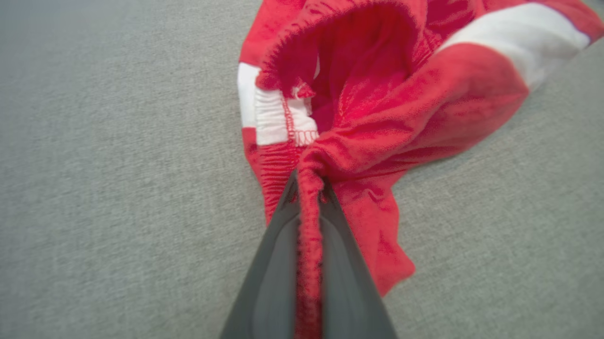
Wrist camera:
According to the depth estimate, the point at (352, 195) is 10.9 centimeters from the camera.
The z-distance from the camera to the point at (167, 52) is 17.1 centimeters.
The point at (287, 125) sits 10.0 centimeters from the camera.
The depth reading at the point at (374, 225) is 10.3 centimeters.
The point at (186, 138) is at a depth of 12.8 centimeters.
